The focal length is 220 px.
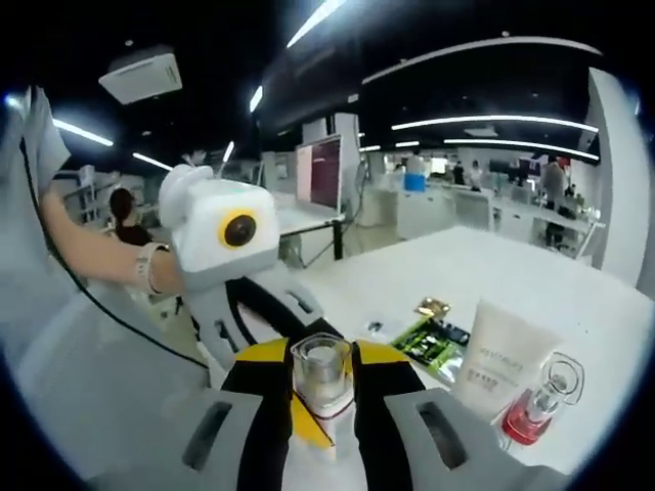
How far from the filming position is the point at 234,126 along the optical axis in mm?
3129

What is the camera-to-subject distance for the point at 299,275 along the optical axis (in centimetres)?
58.3

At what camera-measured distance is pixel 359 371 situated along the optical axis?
0.083m

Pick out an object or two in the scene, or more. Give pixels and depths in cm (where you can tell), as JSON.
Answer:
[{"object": "jar", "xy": [320, 370], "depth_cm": 9.5}, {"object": "white tube", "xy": [501, 357]}, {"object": "red glass bottle", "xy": [536, 407]}, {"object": "table", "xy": [573, 306]}]

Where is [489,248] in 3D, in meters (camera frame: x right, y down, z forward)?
(0.639, 0.005, 0.662)

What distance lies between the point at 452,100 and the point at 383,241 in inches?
125.68

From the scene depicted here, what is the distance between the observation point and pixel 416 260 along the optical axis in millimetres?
624

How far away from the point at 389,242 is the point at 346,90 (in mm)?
2639

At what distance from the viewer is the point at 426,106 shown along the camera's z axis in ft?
11.421

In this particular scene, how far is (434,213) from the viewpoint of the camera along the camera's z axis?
7.588 ft

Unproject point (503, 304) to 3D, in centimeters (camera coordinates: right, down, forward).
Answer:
(39.3, 12.7, 34.5)

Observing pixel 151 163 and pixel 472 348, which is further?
pixel 151 163

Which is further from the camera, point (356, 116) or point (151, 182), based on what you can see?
point (356, 116)

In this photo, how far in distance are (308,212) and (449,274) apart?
482mm

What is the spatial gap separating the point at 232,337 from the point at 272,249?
69 mm

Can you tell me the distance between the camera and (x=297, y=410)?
90 millimetres

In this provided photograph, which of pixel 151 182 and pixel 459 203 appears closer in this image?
pixel 459 203

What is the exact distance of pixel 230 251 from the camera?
12.8cm
